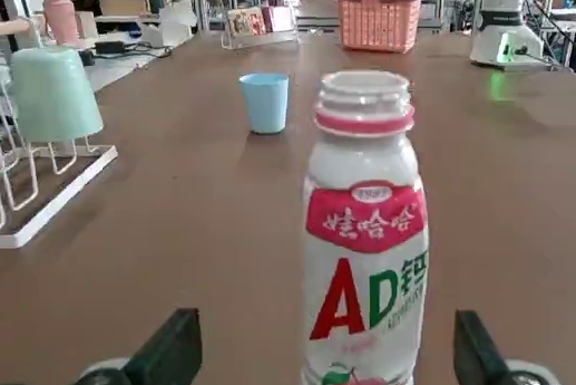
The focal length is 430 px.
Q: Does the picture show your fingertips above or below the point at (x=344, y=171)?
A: Below.
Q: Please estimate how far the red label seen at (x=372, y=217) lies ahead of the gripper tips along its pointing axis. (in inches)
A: 0.7 in.
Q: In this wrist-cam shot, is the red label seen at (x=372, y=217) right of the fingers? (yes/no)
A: Yes.
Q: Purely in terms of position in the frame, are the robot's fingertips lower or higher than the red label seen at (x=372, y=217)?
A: Lower.
